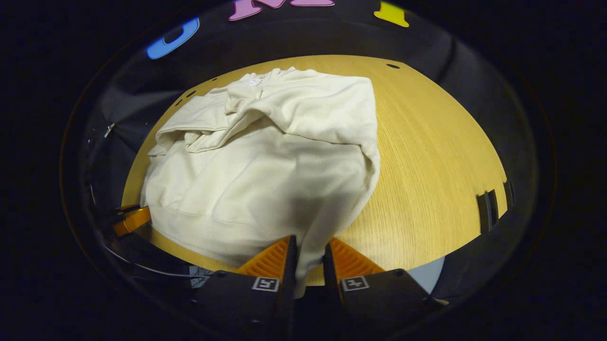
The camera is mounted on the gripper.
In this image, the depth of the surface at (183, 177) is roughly 190mm.
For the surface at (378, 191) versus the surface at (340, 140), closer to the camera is the surface at (378, 191).
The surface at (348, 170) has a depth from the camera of 161mm.
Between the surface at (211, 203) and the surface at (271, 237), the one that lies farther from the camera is the surface at (211, 203).
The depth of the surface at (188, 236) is 143mm.
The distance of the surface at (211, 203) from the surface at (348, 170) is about 173mm.
